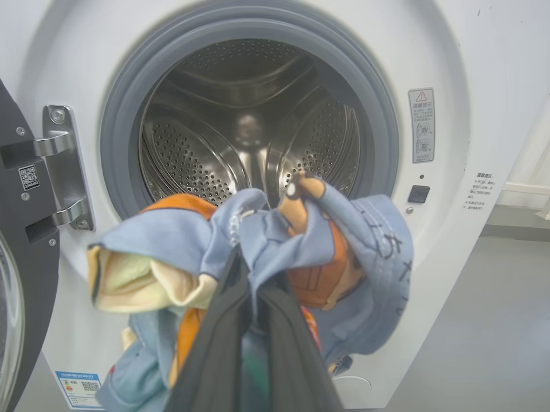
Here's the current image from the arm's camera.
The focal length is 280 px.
Weighing the spot at pixel x=61, y=86 against the spot at pixel x=503, y=229 for camera distance, the nearer is the spot at pixel x=61, y=86.
The segment joining the spot at pixel x=152, y=80 and the spot at pixel x=534, y=15 has a length of thirty-five centimetres.
Between the spot at pixel x=503, y=229 and the spot at pixel x=12, y=217, the distance is one hundred sixty centimetres.
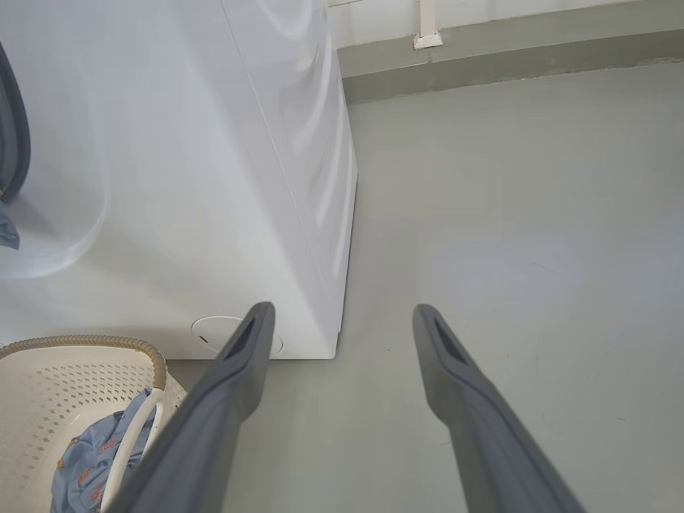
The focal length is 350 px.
Weighing the spot at pixel x=125, y=272 against the spot at pixel x=624, y=340 for camera distance, the nearer is the spot at pixel x=125, y=272.
The segment joining the spot at pixel x=368, y=414 and the spot at pixel x=125, y=272 has a length of twenty-nine centimetres.
Between the spot at pixel x=50, y=304 and the spot at pixel x=344, y=256, the distance is thirty-six centimetres.
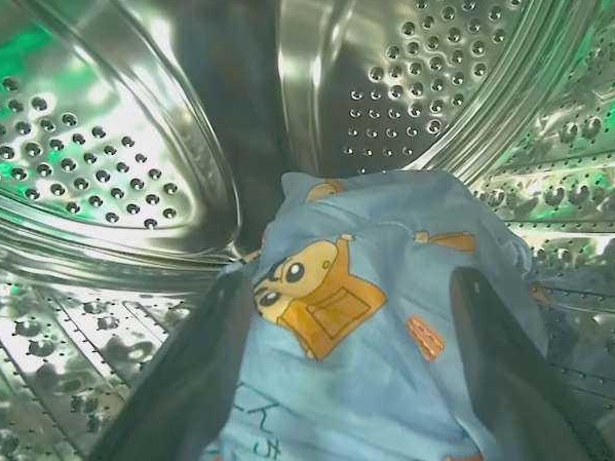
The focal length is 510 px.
The segment joining the spot at pixel x=482, y=141 and the spot at pixel x=604, y=67 has a length of nine centimetres.
Between the spot at pixel x=585, y=32 and the spot at pixel x=596, y=143, the distance is seven centimetres.
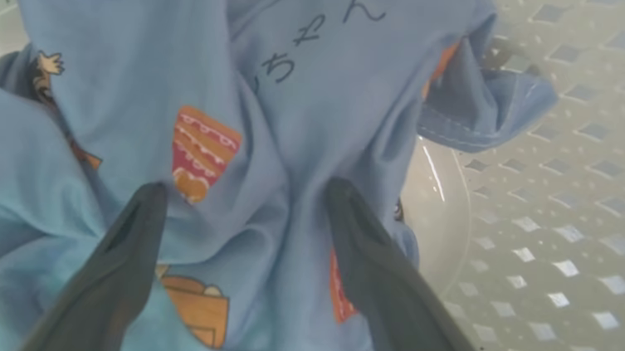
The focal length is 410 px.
The segment joining the spot at pixel x=97, y=25 and the spot at pixel x=447, y=226 has a length of fourteen centimetres.
